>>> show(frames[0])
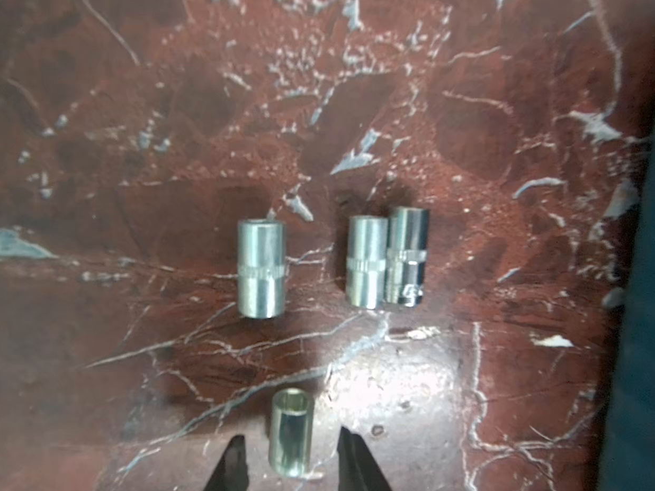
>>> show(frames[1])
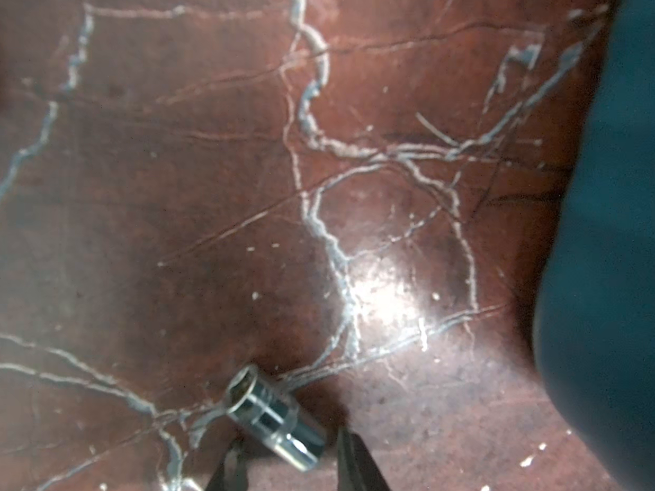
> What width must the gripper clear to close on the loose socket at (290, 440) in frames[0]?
0.012 meters
